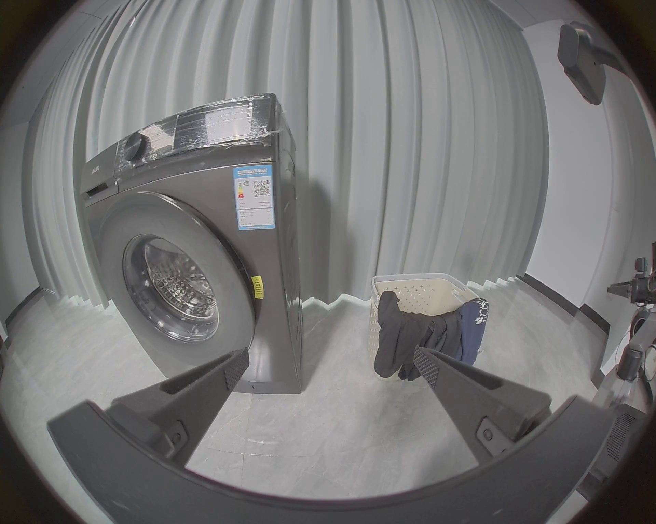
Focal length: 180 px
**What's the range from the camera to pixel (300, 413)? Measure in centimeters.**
Close to 49 cm.

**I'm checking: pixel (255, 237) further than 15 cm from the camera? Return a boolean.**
true

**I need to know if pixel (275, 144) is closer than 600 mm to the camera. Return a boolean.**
true

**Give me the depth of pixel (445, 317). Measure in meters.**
Depth: 0.47 m.

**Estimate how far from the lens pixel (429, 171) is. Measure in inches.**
Roughly 33 in from the viewpoint.

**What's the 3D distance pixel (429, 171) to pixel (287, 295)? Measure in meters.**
My estimate is 0.98 m.

